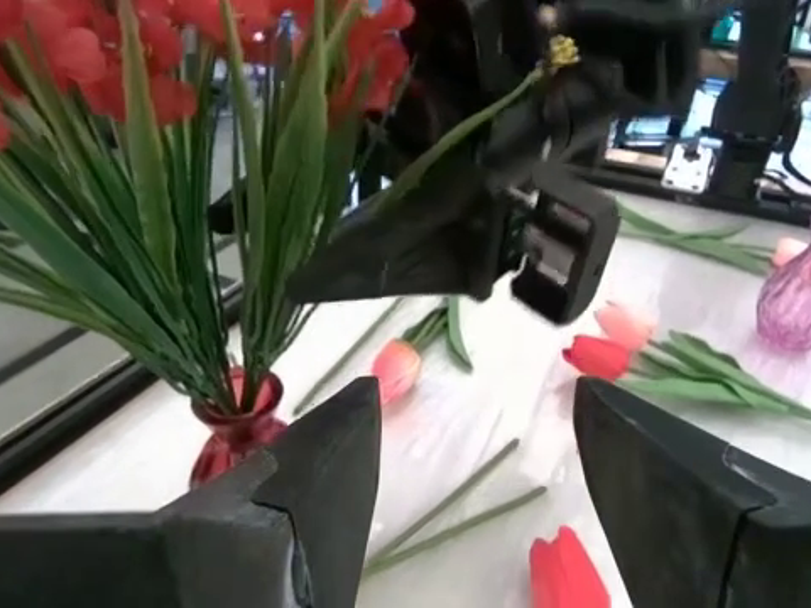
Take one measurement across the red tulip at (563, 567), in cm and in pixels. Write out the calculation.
True span ~ 2.9 cm
Opposite edges: (531, 567), (593, 567)
Span in pixels = 593 - 531 = 62 px
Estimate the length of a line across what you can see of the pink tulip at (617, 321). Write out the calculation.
True span ~ 4.3 cm
Opposite edges: (598, 311), (648, 339)
Span in pixels = sqrt((648 - 598)**2 + (339 - 311)**2) = 57 px
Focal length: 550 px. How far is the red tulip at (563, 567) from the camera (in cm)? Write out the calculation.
Depth = focal length * true span / span in pixels = 550 * 2.9 / 62 = 25.7 cm
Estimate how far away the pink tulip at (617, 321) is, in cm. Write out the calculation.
Depth = focal length * true span / span in pixels = 550 * 4.3 / 57 = 41.5 cm
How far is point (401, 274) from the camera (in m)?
0.209
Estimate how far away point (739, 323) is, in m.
0.477
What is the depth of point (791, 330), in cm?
43.2
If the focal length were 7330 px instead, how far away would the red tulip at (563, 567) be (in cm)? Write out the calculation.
Depth = focal length * true span / span in pixels = 7330 * 2.9 / 62 = 342.9 cm
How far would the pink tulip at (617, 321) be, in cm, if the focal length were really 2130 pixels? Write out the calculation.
Depth = focal length * true span / span in pixels = 2130 * 4.3 / 57 = 160.7 cm
